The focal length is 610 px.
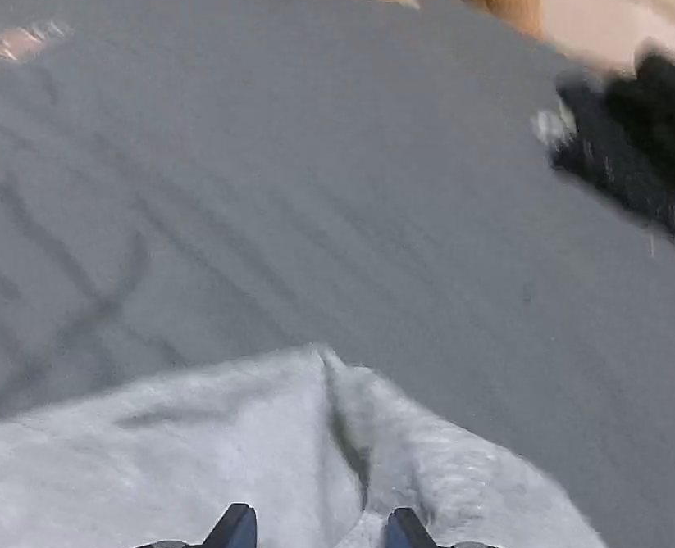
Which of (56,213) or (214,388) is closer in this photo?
(214,388)

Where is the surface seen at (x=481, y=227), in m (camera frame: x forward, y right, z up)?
(0.282, 0.066, 0.023)

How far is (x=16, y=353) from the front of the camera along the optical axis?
0.175 metres

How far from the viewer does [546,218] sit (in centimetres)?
30.2

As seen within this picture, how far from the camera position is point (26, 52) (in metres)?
0.356

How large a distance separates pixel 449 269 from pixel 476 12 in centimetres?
50.7

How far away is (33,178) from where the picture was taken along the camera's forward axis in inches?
9.74

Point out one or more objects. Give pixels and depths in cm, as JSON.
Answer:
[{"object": "garment", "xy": [143, 454], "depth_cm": 15.5}]

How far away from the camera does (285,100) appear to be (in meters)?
0.342

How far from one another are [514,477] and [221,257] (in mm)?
131

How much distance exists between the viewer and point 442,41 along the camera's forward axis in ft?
1.655

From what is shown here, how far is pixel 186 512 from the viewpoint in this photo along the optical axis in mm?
150

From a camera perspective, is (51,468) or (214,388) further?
(214,388)

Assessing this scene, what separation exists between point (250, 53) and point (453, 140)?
148 millimetres

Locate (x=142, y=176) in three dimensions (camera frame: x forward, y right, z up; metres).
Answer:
(0.260, -0.085, 0.045)

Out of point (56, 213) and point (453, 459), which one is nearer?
point (453, 459)

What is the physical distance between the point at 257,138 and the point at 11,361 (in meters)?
0.173

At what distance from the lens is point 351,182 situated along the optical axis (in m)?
0.286
